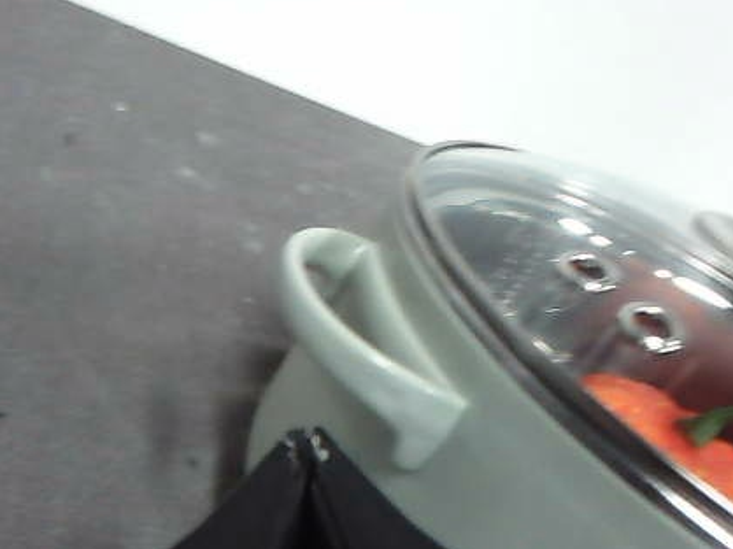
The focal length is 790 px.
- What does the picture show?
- A pale green pot with a clear, metal-rimmed lid sits on a grey surface, with something orange-red and a bit of green visible through the lid and dark gripper tips at the bottom edge.
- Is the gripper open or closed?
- The gripper looks closed, with its dark tips together.
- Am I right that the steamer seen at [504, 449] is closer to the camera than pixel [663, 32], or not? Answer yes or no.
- Yes.
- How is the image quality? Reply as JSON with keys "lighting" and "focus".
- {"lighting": "bright, with a washed-out white background", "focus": "soft and slightly blurry"}
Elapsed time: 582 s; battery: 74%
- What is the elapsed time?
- 582 s
